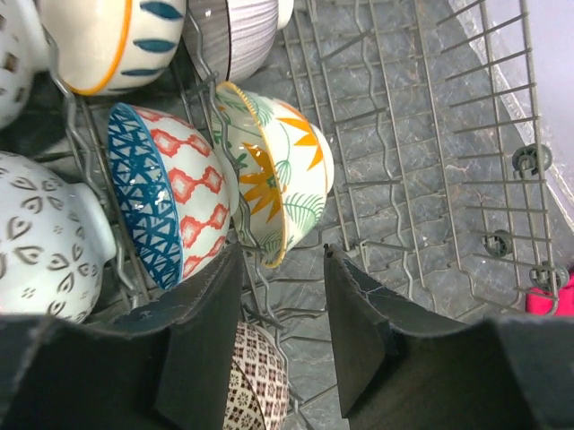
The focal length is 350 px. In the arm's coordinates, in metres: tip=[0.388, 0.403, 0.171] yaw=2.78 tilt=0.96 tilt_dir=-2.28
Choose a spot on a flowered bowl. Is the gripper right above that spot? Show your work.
Flowered bowl: pixel (285, 174)
Going straight down, the gripper lands at: (201, 233)
Offset right in the image ≈ 0.016 m
Offset up in the image ≈ 0.038 m
Image right, in the arm's axes = (cos(yaw), sin(yaw)) = (cos(2.78), sin(2.78)) = (-0.935, 0.354)
Image up, in the arm's axes = (-sin(yaw), cos(yaw)) = (-0.354, -0.935)
Move = offset right × image right + offset up × image up = 0.016 × (-0.935, 0.354) + 0.038 × (-0.354, -0.935) = (-0.028, -0.030) m
Target = tip + move = (0.388, 0.403) + (-0.028, -0.030) = (0.360, 0.373) m
Length of the move = √((-0.028)² + (-0.030)²) = 0.041 m
Lined up (within 0.02 m)? 0.041 ≥ 0.02, so no
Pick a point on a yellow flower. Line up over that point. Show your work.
Yellow flower: pixel (300, 123)
Going straight down, the gripper lands at: (201, 233)
Offset right in the image ≈ 0.030 m
Offset up in the image ≈ 0.069 m
Image right, in the arm's axes = (cos(yaw), sin(yaw)) = (cos(2.78), sin(2.78)) = (-0.935, 0.354)
Image up, in the arm's axes = (-sin(yaw), cos(yaw)) = (-0.354, -0.935)
Move = offset right × image right + offset up × image up = 0.030 × (-0.935, 0.354) + 0.069 × (-0.354, -0.935) = (-0.052, -0.054) m
Target = tip + move = (0.388, 0.403) + (-0.052, -0.054) = (0.336, 0.349) m
Length of the move = √((-0.052)² + (-0.054)²) = 0.075 m
Lined up already (within 0.02 m)? 0.075 ≥ 0.02, so no
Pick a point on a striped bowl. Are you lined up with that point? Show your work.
Striped bowl: pixel (117, 44)
Going straight down, the gripper lands at: (201, 233)
Offset right in the image ≈ -0.063 m
Offset up in the image ≈ 0.102 m
Image right, in the arm's axes = (cos(yaw), sin(yaw)) = (cos(2.78), sin(2.78)) = (-0.935, 0.354)
Image up, in the arm's axes = (-sin(yaw), cos(yaw)) = (-0.354, -0.935)
Move = offset right × image right + offset up × image up = -0.063 × (-0.935, 0.354) + 0.102 × (-0.354, -0.935) = (0.023, -0.118) m
Target = tip + move = (0.388, 0.403) + (0.023, -0.118) = (0.411, 0.285) m
Length of the move = √(0.023² + (-0.118)²) = 0.120 m
Lined up (within 0.02 m)? 0.120 ≥ 0.02, so no
